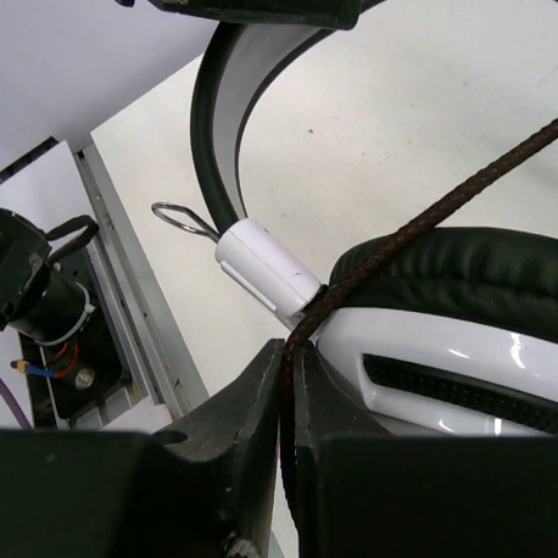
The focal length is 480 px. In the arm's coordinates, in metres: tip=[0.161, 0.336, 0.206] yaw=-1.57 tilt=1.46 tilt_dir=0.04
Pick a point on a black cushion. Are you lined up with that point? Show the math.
Black cushion: pixel (492, 274)
Where the gripper would land if lowered vertically: (396, 479)
Gap right in the picture ≈ 0.060 m
Gap up in the picture ≈ -0.005 m (as if seen from straight overhead; perspective puts the point's pixel above the landing spot)
Picture right, in the arm's axes = (cos(yaw), sin(yaw)) = (cos(-1.57), sin(-1.57)) = (0.001, -1.000)
Picture up, in the arm's axes = (-sin(yaw), cos(yaw)) = (1.000, 0.001)
Move = gap right · picture right + gap up · picture up = 0.060 · (0.001, -1.000) + (-0.005) · (1.000, 0.001) = (-0.005, -0.060) m
Goal = tip + move = (0.161, 0.336) + (-0.005, -0.060) = (0.156, 0.276) m
Length of the move = √((-0.005)² + (-0.060)²) = 0.060 m
Lined up (within 0.02 m)? 0.060 ≥ 0.02, so no
